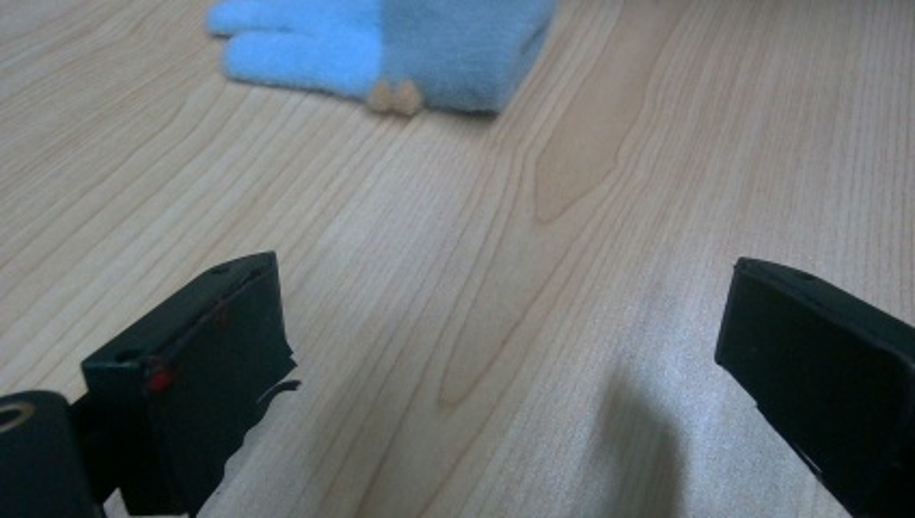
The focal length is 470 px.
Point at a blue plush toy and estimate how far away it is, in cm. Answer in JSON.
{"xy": [408, 55], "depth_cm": 15.3}
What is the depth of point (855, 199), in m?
0.140
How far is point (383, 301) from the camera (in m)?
0.123
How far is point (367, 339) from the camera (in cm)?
11.8
